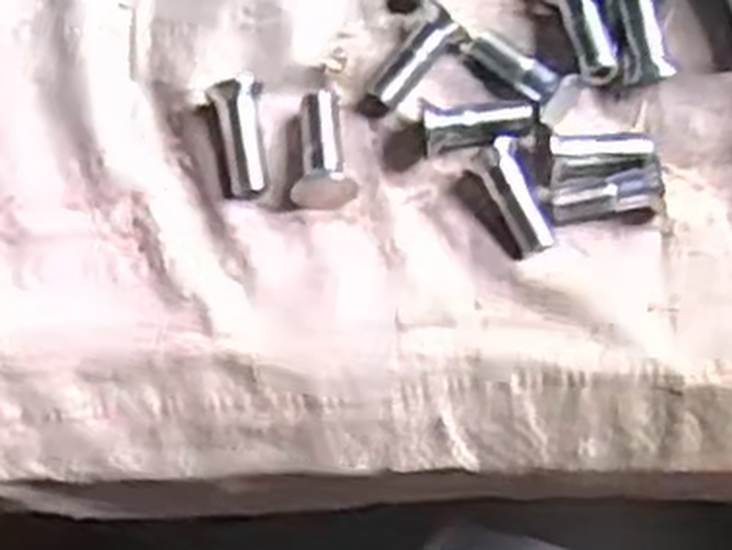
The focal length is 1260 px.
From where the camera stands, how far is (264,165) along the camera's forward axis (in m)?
0.397

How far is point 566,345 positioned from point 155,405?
124mm

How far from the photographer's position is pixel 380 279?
1.259 feet

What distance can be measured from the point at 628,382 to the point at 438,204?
0.264 feet

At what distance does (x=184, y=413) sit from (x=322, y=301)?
0.053m

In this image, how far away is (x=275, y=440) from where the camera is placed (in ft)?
1.253

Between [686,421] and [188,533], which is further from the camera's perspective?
[188,533]

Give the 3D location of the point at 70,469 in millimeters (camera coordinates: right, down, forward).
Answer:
(-91, 60, 392)

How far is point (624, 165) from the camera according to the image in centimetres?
37.9

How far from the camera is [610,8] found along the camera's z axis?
396 millimetres

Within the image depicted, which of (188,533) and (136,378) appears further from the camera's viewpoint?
(188,533)

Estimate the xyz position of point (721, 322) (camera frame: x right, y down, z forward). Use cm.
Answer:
(10.6, 1.4, 36.9)

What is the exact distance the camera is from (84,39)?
0.417m

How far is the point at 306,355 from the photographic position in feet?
1.228

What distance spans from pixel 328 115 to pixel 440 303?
0.070 meters

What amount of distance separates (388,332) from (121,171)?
101mm

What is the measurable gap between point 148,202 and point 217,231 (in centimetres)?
2.4

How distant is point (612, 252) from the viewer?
382 mm

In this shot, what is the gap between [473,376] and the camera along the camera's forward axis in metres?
0.372

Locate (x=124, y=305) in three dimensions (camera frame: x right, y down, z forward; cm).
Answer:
(-7.4, 0.9, 39.0)

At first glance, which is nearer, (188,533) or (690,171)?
(690,171)
